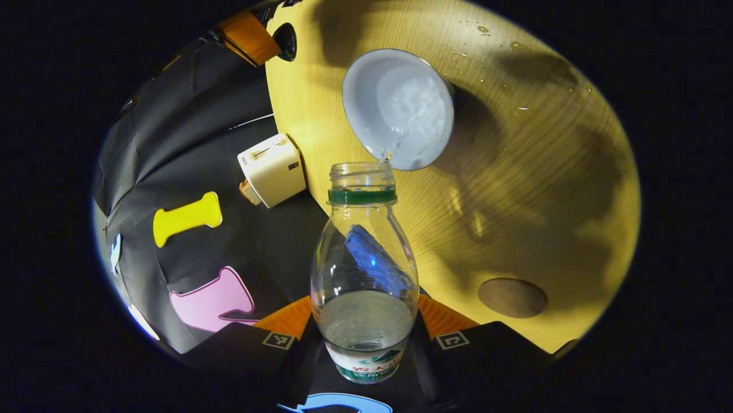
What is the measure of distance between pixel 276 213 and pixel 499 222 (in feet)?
1.820

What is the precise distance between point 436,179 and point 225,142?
2.827ft

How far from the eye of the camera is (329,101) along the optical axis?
218 millimetres

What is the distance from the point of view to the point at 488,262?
183mm

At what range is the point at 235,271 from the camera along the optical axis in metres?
0.358

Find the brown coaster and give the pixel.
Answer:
(512, 297)

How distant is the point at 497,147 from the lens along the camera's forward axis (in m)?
0.106

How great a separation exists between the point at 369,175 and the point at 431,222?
171 millimetres

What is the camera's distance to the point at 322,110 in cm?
25.0

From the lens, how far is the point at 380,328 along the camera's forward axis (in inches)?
2.99

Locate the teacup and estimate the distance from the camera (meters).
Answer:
(398, 109), 0.107 meters

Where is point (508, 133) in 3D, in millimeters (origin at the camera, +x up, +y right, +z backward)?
(62, 104, -92)

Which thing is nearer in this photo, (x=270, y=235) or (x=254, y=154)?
(x=254, y=154)

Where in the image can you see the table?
(543,189)

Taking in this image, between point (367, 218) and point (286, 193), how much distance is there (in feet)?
1.699

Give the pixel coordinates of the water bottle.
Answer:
(364,269)

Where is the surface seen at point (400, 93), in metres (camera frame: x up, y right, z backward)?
(0.086, 0.023, -0.096)

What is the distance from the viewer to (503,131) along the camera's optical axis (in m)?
0.094

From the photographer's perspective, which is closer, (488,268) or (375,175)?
(375,175)

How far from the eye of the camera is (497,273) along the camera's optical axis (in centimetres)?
18.0

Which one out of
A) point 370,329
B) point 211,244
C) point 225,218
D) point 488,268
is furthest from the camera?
point 225,218
